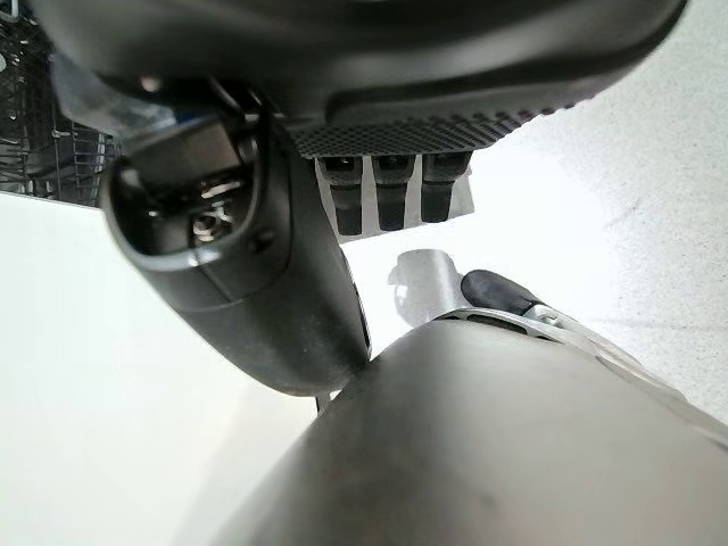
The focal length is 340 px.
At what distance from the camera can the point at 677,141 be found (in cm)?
52.6

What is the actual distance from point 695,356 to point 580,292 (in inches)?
7.01

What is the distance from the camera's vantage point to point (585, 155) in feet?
1.852

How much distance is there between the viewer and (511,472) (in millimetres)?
61

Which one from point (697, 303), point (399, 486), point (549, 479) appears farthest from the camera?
point (697, 303)

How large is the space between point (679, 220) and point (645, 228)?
0.046 meters

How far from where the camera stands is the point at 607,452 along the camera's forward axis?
68mm

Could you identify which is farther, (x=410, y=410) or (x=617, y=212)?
(x=617, y=212)

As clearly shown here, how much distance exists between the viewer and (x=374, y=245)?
0.668 meters

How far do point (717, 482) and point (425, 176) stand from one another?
0.397 ft

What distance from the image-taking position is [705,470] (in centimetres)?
7.2

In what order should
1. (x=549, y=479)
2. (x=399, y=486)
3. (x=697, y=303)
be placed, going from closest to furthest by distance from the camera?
(x=399, y=486), (x=549, y=479), (x=697, y=303)

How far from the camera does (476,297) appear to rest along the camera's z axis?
550 mm

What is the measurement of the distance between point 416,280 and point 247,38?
1.986ft

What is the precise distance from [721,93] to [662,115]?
0.085 meters

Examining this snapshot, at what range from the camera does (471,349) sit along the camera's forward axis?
101 mm

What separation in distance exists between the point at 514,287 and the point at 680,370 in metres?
0.271

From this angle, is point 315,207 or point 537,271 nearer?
point 315,207

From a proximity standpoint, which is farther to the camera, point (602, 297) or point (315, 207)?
point (602, 297)

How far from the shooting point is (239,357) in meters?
0.069

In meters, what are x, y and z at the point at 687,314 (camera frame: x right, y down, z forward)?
(0.485, 0.044, 0.514)

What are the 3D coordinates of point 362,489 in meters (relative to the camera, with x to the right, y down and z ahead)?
(0.000, 0.026, 0.044)

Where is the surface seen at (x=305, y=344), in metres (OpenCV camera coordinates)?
(-0.012, 0.012, 0.070)
